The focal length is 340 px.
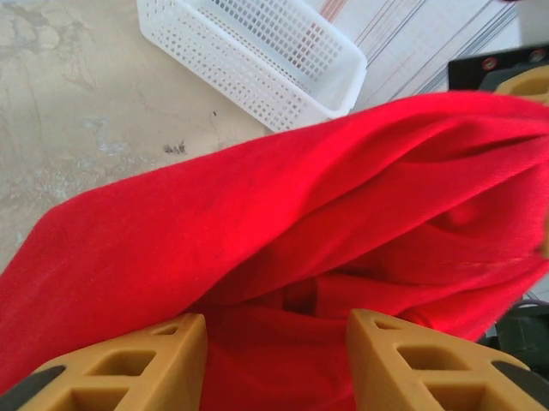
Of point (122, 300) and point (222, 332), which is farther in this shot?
point (222, 332)

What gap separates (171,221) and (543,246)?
0.091 m

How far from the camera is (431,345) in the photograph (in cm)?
7.0

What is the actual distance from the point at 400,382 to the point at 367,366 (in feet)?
0.061

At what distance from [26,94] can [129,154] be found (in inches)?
4.74

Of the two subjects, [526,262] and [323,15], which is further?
[323,15]

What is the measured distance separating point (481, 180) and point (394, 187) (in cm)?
2.0

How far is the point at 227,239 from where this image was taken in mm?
80

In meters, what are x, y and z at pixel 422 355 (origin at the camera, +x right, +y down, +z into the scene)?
(0.033, 0.033, 0.072)

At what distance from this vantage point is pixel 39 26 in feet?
1.334

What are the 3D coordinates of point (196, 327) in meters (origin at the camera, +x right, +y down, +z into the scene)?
(-0.019, 0.031, 0.084)

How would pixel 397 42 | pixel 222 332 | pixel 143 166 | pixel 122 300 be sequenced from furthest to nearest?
pixel 397 42
pixel 143 166
pixel 222 332
pixel 122 300

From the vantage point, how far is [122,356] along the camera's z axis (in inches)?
2.83

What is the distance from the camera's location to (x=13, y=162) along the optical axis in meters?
0.311

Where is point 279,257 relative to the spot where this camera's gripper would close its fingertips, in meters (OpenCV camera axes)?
(0.001, -0.019, 0.000)

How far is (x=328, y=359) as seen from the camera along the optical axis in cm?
10.2

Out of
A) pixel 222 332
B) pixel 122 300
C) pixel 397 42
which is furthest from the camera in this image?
pixel 397 42

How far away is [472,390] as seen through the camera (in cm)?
5.8

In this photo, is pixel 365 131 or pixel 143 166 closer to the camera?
pixel 365 131

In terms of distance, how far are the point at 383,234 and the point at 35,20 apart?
0.510 meters

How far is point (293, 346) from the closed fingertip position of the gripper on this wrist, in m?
0.017

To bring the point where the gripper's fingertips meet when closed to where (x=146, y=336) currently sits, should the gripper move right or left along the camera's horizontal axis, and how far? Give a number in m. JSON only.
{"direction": "left", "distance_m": 0.029}

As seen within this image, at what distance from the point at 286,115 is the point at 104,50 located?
0.846 feet

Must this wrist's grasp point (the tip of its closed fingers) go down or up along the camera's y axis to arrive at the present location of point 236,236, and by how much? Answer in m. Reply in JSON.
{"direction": "up", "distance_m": 0.026}

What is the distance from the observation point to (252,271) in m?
0.097

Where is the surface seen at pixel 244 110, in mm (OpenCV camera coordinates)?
(-42, -144, 519)

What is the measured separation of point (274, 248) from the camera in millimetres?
94
